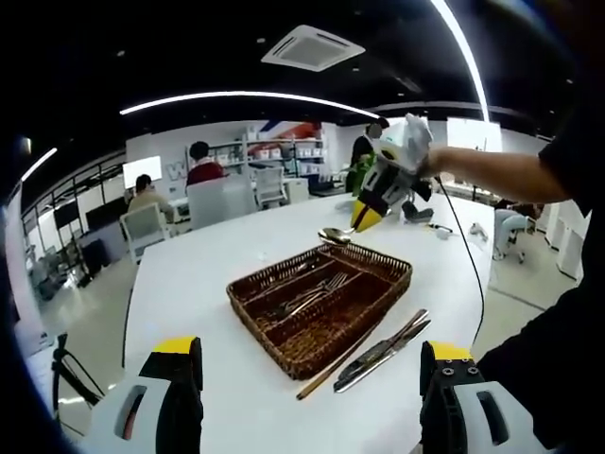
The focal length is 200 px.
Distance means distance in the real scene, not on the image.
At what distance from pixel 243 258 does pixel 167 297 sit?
280 mm

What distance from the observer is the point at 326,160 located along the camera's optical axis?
5343 millimetres

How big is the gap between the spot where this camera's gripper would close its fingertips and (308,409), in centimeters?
18.3

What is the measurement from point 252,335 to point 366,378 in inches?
8.19

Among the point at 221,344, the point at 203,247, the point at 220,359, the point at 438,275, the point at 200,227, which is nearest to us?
the point at 220,359

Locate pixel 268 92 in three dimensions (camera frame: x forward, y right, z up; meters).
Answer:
(2.803, -0.819, 2.797)

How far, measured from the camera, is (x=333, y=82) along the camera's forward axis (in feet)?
9.231

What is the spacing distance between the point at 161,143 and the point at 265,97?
2.728m

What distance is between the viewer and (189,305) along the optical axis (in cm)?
40.2

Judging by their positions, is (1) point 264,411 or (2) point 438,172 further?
(2) point 438,172

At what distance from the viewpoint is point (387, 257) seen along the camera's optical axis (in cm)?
47.2

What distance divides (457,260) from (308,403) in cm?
57.2

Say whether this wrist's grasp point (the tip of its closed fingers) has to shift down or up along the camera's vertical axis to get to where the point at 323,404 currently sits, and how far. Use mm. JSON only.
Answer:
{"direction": "down", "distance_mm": 163}

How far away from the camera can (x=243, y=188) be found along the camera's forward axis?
119.6cm

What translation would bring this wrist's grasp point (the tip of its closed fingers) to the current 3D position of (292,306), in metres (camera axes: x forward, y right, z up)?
(0.268, -0.040, -0.076)

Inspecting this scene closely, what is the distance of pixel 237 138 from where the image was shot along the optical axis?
14.022ft

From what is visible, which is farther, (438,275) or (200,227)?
(200,227)

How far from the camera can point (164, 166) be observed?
11.605 ft

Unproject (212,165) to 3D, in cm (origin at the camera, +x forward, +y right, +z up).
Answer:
(185.0, -110.3, 85.9)

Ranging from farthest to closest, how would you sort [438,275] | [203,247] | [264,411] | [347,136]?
[347,136] → [203,247] → [438,275] → [264,411]

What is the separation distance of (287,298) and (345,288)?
4.78 inches

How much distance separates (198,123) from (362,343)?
5.253 m

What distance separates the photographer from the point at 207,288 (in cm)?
47.3

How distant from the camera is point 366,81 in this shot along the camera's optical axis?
2.692 m

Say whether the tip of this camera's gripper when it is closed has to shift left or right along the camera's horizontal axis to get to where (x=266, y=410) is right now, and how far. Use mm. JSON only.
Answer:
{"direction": "left", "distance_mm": 62}

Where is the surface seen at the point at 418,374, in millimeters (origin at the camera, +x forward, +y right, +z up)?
(225, 158, -195)

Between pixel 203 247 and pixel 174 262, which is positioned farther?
pixel 203 247
